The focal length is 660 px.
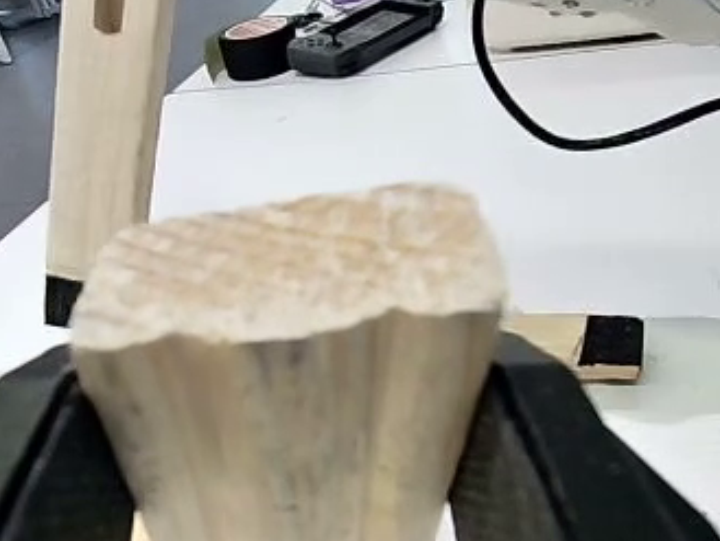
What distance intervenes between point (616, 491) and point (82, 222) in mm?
177

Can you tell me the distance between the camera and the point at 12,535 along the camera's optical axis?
5.9cm

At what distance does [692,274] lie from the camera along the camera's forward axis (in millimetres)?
361

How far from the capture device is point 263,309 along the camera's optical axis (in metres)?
0.070

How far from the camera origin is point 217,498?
0.265ft

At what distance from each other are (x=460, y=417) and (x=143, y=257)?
0.140 feet

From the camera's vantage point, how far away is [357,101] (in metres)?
0.691

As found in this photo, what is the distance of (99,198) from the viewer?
0.644 feet

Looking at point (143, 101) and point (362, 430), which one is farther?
point (143, 101)

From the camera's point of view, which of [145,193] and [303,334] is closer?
[303,334]

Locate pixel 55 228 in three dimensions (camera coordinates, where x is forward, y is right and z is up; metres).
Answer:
(0.199, -0.092, 0.012)

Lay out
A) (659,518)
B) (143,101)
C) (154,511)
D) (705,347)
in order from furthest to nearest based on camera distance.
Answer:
(705,347) > (143,101) > (154,511) > (659,518)

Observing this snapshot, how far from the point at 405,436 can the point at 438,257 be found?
22 mm

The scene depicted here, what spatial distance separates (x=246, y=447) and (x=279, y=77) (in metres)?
0.781

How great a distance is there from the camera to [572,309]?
1.174ft

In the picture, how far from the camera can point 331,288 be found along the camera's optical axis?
7.2 cm

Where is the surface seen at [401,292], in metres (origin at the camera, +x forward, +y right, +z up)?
(0.070, 0.004, -0.002)
